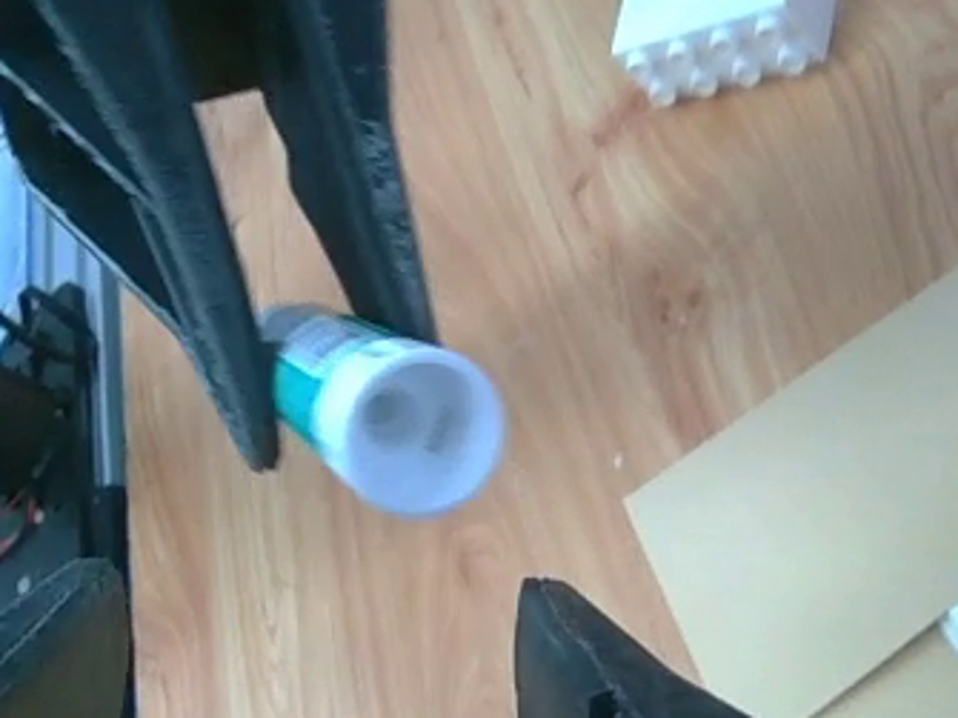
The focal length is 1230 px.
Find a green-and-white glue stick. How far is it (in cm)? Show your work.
Location: (390, 404)
Endpoints: (349, 485), (398, 336)
Apparent size = √((398 - 349)² + (485 - 336)²) = 157 px
True size ≈ 1.9 cm
Depth = focal length · true size / apparent size = 1230 · 1.9 / 157 = 14.9 cm
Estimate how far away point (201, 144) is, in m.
0.165
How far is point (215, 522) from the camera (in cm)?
52.6
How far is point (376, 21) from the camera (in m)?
0.168
